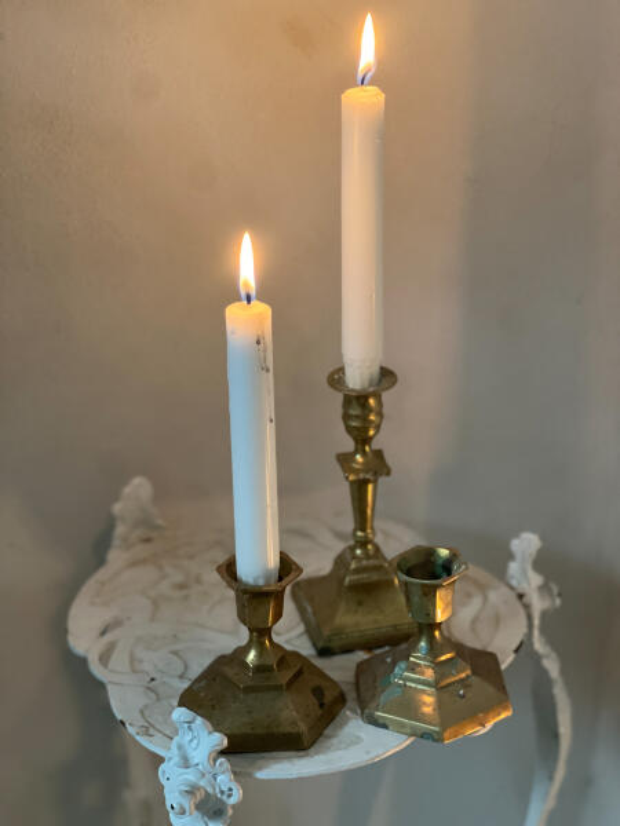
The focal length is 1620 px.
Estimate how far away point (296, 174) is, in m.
0.94
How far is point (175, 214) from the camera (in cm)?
92.5
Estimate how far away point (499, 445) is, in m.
1.02
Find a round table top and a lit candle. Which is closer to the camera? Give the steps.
Round table top: pixel (200, 622), depth ~ 88.6 cm
Lit candle: pixel (361, 222), depth ~ 79.6 cm
Compare the depths: 79.6 < 88.6
Closer: lit candle
